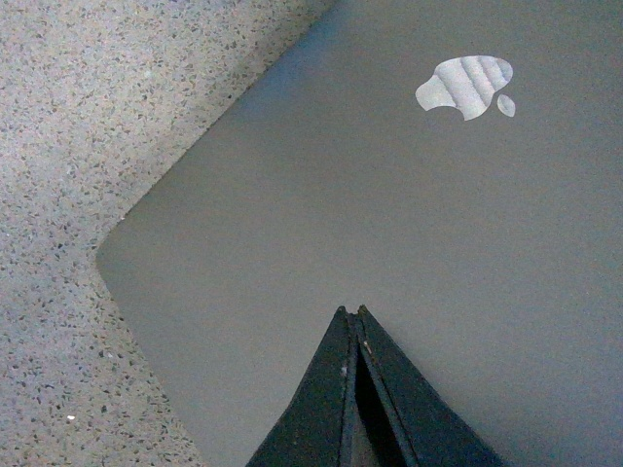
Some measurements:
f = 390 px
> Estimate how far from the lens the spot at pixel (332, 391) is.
Roughly 6.9 cm.
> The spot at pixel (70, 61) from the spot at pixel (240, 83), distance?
Roughly 10.2 cm.
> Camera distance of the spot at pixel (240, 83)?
Roughly 21.4 cm.
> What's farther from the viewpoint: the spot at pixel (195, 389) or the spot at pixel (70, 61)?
The spot at pixel (70, 61).
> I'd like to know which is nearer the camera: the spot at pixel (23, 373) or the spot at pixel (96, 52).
The spot at pixel (23, 373).
